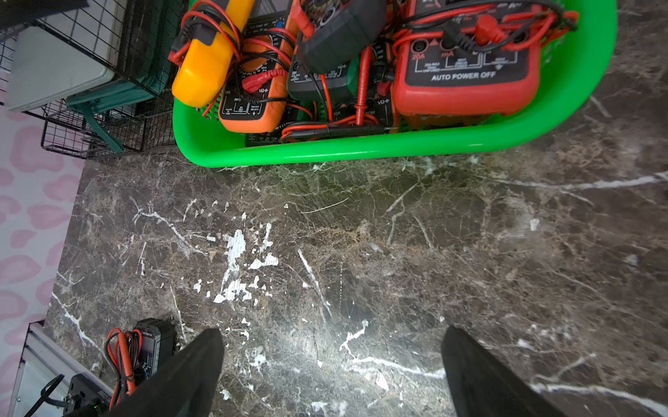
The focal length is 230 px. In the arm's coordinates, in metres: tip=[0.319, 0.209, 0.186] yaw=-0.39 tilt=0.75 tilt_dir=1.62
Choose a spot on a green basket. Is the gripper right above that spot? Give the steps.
Green basket: pixel (578, 58)
Where the gripper would land: (391, 291)
Offset right in the image: about 0.131 m
Offset up in the image: about 0.144 m
Image right, in the arm's axes = (cos(yaw), sin(yaw)) = (cos(-0.39), sin(-0.39)) = (0.925, -0.380)
Image up, in the arm's axes = (-sin(yaw), cos(yaw)) = (0.380, 0.925)
Move = offset right * image right + offset up * image up = 0.131 * (0.925, -0.380) + 0.144 * (0.380, 0.925) = (0.176, 0.083) m
Target = tip + move = (0.319, 0.209) + (0.176, 0.083) = (0.495, 0.292) m
Distance to move = sqrt(0.176^2 + 0.083^2) = 0.195 m
Lined up (within 0.02 m)? 0.195 >= 0.02, so no
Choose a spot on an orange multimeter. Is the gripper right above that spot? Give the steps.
Orange multimeter: pixel (251, 107)
Where the gripper would land: (391, 291)
Offset right in the image: about -0.123 m
Offset up in the image: about 0.178 m
Image right, in the arm's axes = (cos(yaw), sin(yaw)) = (cos(-0.39), sin(-0.39)) = (0.925, -0.380)
Image up, in the arm's axes = (-sin(yaw), cos(yaw)) = (0.380, 0.925)
Move = offset right * image right + offset up * image up = -0.123 * (0.925, -0.380) + 0.178 * (0.380, 0.925) = (-0.046, 0.211) m
Target = tip + move = (0.319, 0.209) + (-0.046, 0.211) = (0.273, 0.420) m
Distance to move = sqrt((-0.046)^2 + 0.211^2) = 0.216 m
Lined up (within 0.02 m)? 0.216 >= 0.02, so no
